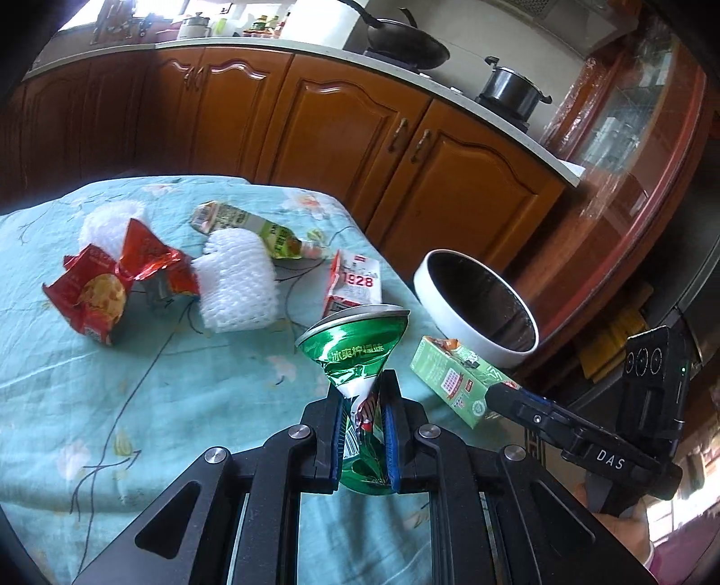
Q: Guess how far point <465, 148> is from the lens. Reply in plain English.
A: About 64.0 centimeters from the camera.
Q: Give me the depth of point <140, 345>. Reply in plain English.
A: That's 15.8 centimeters.
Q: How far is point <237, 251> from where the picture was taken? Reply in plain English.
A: Somewhere near 19.3 centimeters.
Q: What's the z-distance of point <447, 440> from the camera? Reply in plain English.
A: The depth is 7.5 centimeters.
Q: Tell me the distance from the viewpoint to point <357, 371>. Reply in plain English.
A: Roughly 9.6 centimeters.
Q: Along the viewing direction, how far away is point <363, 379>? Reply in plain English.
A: Its depth is about 9.5 centimeters.
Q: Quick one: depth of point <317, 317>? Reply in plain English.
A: Its depth is about 25.0 centimeters.
